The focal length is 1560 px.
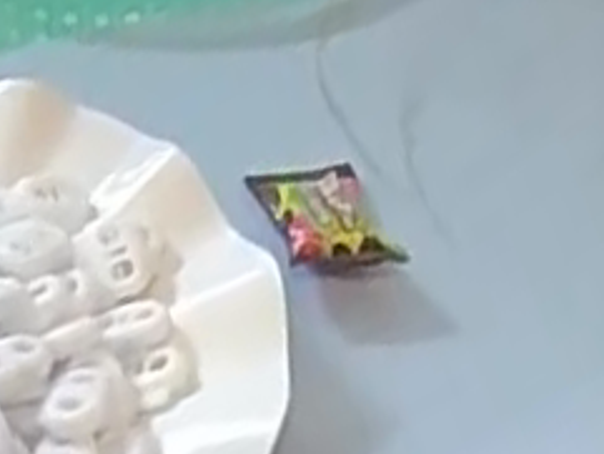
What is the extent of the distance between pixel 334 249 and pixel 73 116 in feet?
0.264

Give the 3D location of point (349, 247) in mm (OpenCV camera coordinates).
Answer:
(12, 5, 420)

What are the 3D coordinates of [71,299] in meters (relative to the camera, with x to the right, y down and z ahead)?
(-0.056, 0.018, 0.376)

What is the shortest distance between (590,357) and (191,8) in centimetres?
18.5

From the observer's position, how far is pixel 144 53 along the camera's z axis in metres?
0.509

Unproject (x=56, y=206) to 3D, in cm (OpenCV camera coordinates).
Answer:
(-6.5, -0.6, 40.7)

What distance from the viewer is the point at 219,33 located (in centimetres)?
51.6

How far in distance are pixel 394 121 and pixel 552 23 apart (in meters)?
0.084

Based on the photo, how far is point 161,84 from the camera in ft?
1.627

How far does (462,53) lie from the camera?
52.0 centimetres

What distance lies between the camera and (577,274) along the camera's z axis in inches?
17.72

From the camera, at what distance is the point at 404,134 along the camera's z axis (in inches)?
18.92

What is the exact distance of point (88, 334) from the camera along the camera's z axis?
0.371 meters

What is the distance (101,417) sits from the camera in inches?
13.80

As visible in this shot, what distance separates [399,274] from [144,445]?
10.3 cm

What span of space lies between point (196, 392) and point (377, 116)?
144 millimetres

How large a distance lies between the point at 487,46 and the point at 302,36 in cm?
6.1

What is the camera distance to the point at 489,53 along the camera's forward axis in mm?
522
